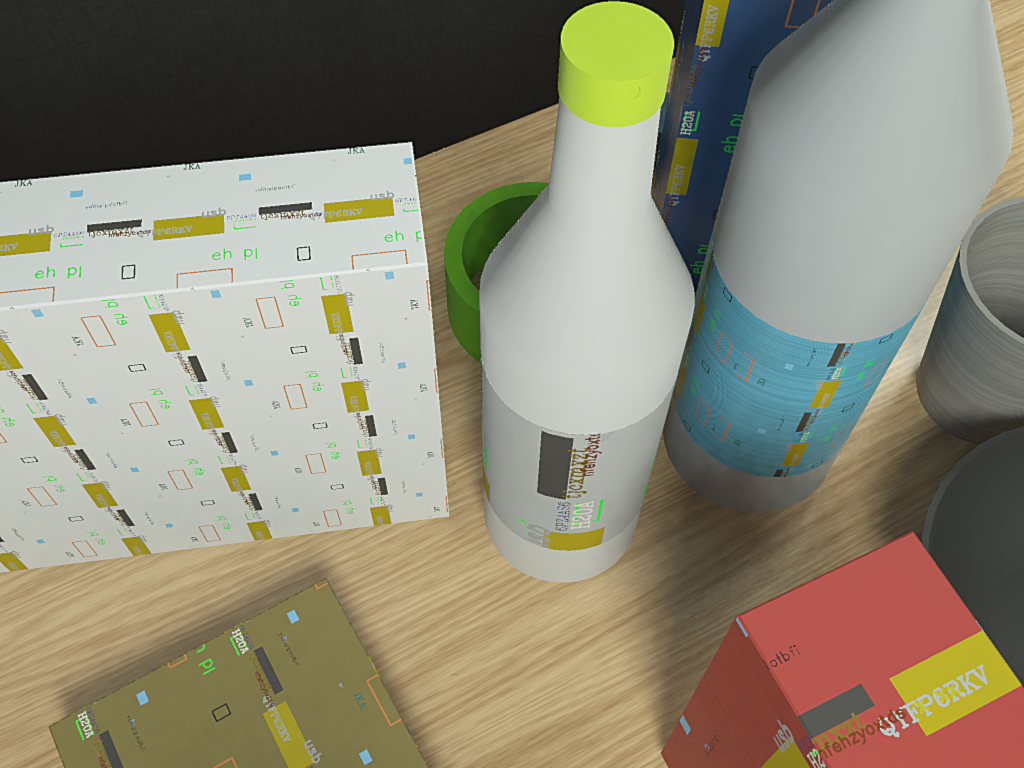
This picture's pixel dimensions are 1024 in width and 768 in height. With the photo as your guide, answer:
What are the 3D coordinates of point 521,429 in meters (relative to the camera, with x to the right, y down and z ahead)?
(0.004, 0.017, 0.421)

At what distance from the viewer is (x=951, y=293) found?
523 mm

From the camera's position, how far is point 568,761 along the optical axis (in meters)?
0.496

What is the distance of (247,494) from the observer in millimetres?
503

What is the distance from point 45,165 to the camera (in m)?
0.919

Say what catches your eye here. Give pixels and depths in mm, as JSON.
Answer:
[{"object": "bottle", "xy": [584, 314], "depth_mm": 362}]

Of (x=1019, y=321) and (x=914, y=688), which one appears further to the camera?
(x=1019, y=321)

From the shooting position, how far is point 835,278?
1.286ft

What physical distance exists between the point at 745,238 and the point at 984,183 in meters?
0.083

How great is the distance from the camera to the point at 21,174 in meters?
0.915

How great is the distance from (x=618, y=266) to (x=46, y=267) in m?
0.189

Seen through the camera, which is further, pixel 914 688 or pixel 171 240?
pixel 171 240

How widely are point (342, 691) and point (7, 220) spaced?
0.765 ft

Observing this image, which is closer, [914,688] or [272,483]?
[914,688]

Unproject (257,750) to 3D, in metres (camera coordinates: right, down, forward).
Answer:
(-0.106, 0.152, 0.468)

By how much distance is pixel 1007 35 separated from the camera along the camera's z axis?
73.4 centimetres

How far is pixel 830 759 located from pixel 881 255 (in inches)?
6.47

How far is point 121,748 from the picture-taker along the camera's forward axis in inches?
18.41
